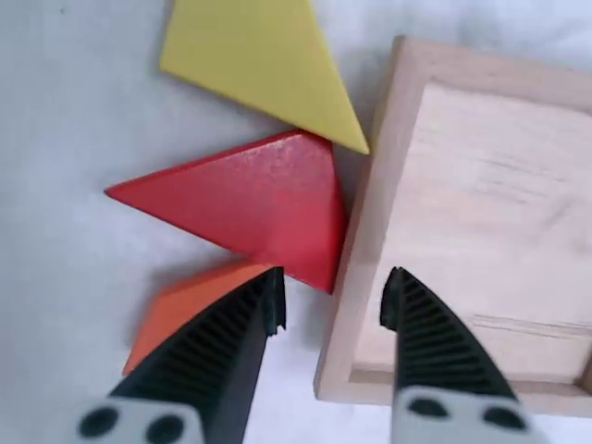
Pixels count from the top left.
In this image, the depth of the yellow triangle @ (x=253, y=59) is roughly 0.121 metres.
The direct distance between the point at (x=335, y=306) and the square wooden tray @ (x=370, y=212) works out to 0.037 metres.
The estimated distance from the point at (x=402, y=125) to the yellow triangle @ (x=253, y=59) is 0.049 metres.
